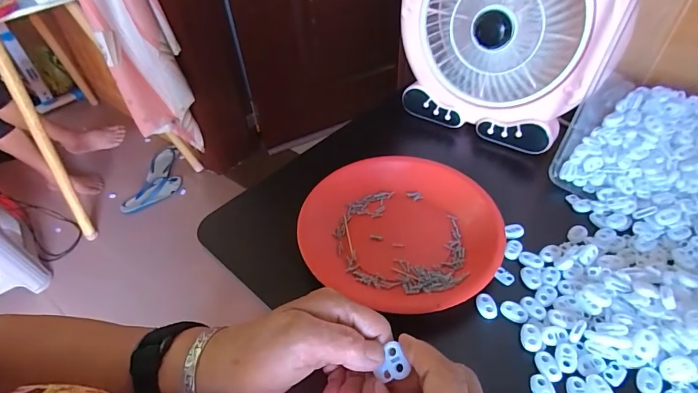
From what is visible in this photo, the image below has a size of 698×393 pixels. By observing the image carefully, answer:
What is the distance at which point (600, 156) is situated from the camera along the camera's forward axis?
0.44m

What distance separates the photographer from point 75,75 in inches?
78.84

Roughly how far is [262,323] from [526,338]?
21.7cm

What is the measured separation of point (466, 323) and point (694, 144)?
0.32 m

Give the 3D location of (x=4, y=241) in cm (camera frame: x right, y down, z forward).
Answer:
(-101.9, 13.3, 117.5)

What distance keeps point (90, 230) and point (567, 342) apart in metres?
1.57

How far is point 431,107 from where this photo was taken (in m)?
0.54

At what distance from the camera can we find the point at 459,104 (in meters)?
0.53

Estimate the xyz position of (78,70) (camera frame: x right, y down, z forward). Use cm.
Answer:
(-132.2, -61.8, 194.4)

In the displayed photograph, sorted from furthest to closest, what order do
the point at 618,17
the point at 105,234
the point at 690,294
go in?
the point at 105,234 → the point at 618,17 → the point at 690,294

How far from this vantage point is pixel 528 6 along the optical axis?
43.4 cm

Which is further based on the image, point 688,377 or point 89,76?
point 89,76

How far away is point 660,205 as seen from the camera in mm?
402

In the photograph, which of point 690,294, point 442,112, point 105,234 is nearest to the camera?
point 690,294

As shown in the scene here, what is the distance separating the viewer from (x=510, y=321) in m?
0.34

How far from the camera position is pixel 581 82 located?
0.42m

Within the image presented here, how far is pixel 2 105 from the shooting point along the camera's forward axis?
124.4cm

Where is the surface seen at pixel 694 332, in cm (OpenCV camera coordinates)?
(26.4, 10.4, 30.3)

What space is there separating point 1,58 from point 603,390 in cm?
155.6

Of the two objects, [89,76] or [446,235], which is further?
[89,76]

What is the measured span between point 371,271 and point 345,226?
0.210 ft

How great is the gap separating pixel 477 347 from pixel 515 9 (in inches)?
14.34
